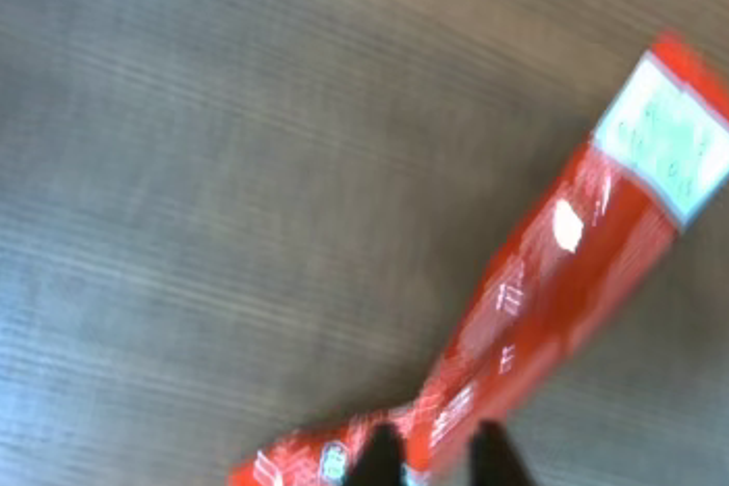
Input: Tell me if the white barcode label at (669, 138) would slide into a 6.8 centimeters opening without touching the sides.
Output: yes
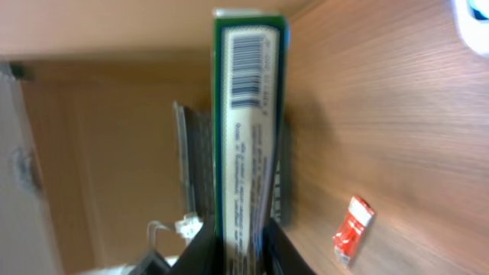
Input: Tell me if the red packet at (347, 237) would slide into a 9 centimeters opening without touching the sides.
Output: yes
